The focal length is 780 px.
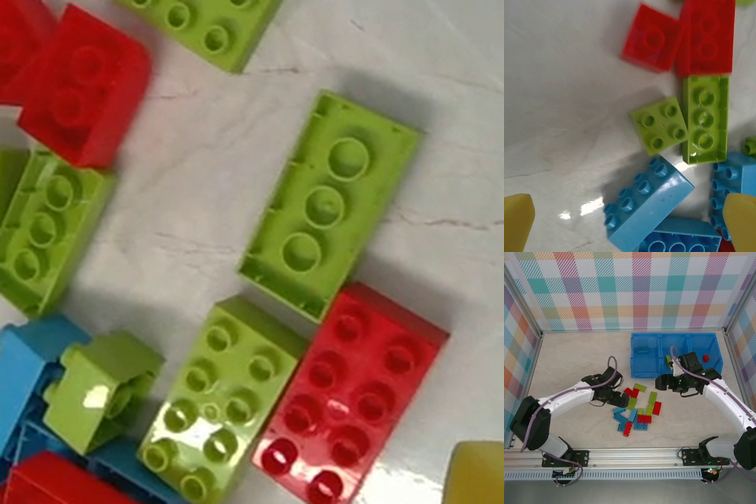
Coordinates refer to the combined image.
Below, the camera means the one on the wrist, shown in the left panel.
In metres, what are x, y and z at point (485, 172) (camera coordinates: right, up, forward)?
(0.066, 0.023, 0.230)

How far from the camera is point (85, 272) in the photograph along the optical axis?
288mm

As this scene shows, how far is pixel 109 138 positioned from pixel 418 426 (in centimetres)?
13.5

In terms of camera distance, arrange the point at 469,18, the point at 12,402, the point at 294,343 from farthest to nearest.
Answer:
1. the point at 12,402
2. the point at 294,343
3. the point at 469,18

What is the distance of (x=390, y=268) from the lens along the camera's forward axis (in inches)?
9.60

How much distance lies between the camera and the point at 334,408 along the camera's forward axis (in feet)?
0.768

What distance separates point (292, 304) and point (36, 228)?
10.3 cm

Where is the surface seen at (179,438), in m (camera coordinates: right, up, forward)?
(-0.024, -0.061, 0.258)

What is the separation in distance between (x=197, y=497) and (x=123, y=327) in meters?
0.066

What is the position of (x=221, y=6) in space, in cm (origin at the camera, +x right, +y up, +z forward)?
(-1.0, 7.9, 24.5)

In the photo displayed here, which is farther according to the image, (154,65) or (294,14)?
(154,65)

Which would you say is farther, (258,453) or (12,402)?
(12,402)

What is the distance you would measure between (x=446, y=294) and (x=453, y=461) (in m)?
0.145

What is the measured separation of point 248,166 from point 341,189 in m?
0.035

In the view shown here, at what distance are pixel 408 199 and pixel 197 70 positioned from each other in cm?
8.2

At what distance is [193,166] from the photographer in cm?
26.5

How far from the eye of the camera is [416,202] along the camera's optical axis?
239mm

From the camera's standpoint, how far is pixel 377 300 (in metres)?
0.237

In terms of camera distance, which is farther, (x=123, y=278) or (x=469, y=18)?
(x=123, y=278)

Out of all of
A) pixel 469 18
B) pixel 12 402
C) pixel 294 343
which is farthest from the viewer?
pixel 12 402

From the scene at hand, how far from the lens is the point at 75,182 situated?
0.274 metres

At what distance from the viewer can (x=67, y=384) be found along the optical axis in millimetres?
258

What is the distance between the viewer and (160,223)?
273 millimetres
